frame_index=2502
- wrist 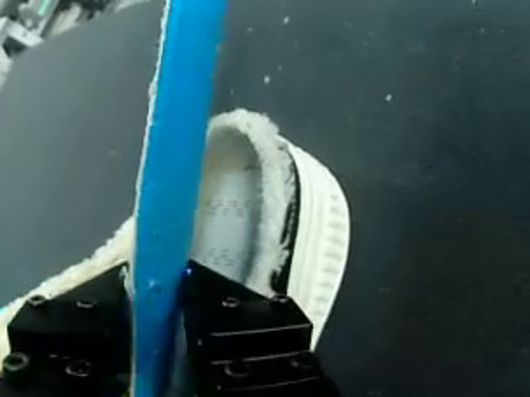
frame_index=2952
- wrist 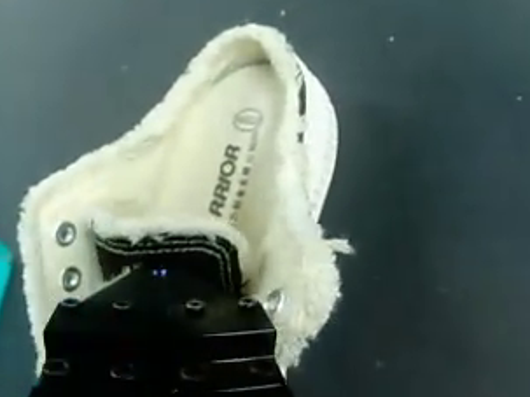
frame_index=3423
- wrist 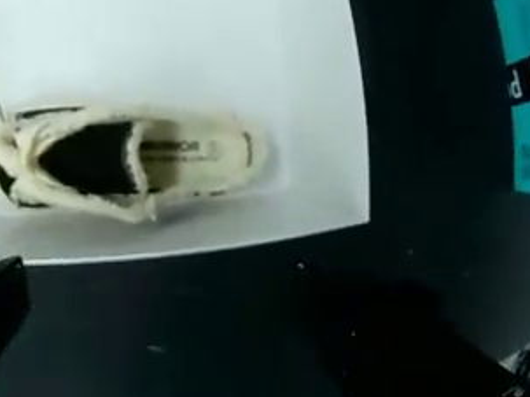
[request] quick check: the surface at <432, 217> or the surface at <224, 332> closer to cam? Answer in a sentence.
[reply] Between the surface at <224, 332> and the surface at <432, 217>, the nearer to the camera turns out to be the surface at <224, 332>.
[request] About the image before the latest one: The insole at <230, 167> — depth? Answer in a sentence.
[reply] Seen from the camera, the insole at <230, 167> lies at a depth of 16.7 cm.
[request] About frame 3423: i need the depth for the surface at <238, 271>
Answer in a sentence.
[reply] The distance between the lens and the surface at <238, 271> is 37.2 cm.
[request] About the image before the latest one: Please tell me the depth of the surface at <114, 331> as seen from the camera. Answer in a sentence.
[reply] The surface at <114, 331> lies at roughly 7.7 cm from the camera.
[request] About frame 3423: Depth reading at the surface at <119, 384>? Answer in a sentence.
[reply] From the lens, the surface at <119, 384> is about 36.1 cm away.
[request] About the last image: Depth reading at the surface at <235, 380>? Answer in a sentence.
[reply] From the lens, the surface at <235, 380> is about 39.8 cm away.
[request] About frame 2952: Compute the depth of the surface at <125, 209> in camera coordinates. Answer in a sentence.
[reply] The surface at <125, 209> lies at roughly 13.7 cm from the camera.
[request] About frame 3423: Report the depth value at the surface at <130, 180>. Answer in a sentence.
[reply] The camera sees the surface at <130, 180> at a depth of 26.2 cm.
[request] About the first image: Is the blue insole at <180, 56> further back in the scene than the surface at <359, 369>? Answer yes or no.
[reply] No
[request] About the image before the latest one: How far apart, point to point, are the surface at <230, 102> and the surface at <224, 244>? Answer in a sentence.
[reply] The 3D distance between the surface at <230, 102> and the surface at <224, 244> comes to 8.0 cm.
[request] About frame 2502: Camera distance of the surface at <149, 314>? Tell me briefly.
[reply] The surface at <149, 314> sits 9.1 cm from the camera.
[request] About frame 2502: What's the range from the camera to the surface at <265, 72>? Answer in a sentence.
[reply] Measured from the camera, the surface at <265, 72> is 21.2 cm away.
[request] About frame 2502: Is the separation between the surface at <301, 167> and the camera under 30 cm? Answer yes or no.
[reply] Yes
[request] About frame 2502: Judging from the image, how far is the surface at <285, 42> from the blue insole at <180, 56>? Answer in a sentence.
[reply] A string stretched from the surface at <285, 42> to the blue insole at <180, 56> would measure 15.1 cm.
